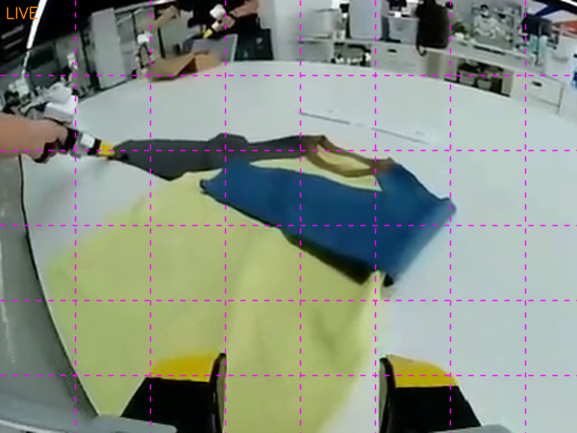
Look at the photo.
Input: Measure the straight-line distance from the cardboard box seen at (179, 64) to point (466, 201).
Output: 1397 millimetres
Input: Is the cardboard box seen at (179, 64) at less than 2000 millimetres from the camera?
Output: yes
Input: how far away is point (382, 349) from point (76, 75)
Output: 6365 millimetres
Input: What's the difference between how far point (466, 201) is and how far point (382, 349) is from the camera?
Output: 132 millimetres
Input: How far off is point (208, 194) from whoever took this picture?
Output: 378 millimetres
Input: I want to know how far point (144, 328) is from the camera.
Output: 225 millimetres
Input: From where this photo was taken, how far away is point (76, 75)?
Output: 4200 millimetres
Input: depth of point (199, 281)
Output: 265 millimetres
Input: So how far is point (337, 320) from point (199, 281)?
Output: 129 millimetres
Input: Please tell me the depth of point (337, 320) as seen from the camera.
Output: 219 millimetres
